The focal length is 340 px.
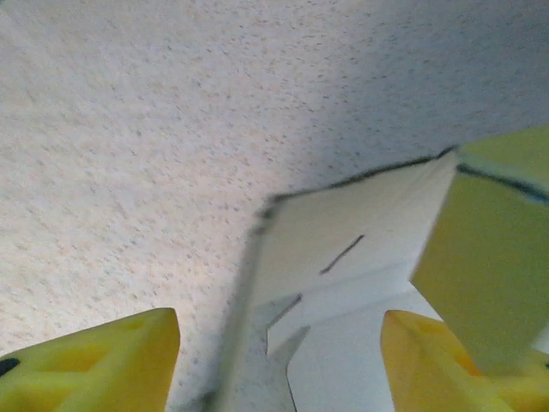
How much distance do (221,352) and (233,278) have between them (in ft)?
0.185

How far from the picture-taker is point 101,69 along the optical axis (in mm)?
361

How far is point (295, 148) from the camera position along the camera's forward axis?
305 mm

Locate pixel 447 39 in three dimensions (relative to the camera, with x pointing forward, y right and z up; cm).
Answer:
(32.7, 17.1, 16.4)

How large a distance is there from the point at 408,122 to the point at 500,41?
12.9 centimetres

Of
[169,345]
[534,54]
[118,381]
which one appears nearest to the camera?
[118,381]

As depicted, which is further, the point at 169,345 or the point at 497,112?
the point at 497,112

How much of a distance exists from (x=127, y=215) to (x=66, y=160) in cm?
9.3

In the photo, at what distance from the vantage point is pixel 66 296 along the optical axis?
28.3 centimetres

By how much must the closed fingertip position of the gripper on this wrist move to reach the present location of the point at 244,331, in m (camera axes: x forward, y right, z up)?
(0.166, -0.025, -0.064)

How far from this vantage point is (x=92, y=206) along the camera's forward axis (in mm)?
308

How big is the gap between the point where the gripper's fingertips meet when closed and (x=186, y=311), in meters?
0.197

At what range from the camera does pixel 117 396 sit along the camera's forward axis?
0.204ft

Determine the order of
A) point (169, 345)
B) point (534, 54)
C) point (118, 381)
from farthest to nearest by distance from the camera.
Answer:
point (534, 54) > point (169, 345) > point (118, 381)

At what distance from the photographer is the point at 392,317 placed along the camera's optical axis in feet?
0.281

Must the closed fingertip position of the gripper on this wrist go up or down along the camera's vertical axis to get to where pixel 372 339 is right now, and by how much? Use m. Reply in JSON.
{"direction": "down", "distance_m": 0.063}

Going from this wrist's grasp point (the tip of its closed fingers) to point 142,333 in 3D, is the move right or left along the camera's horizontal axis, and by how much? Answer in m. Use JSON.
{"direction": "left", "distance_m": 0.031}

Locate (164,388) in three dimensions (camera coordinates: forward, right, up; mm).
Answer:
(85, -28, -47)

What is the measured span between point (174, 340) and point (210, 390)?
187mm

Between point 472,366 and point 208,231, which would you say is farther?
point 208,231

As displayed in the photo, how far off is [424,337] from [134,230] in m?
0.274

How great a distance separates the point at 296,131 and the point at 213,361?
8.18 inches

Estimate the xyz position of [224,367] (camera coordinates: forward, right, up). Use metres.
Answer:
(0.252, -0.038, -0.123)

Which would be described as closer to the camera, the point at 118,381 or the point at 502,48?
the point at 118,381

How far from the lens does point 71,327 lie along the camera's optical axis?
0.274m

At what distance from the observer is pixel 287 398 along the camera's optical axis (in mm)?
241

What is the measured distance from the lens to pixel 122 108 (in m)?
0.341
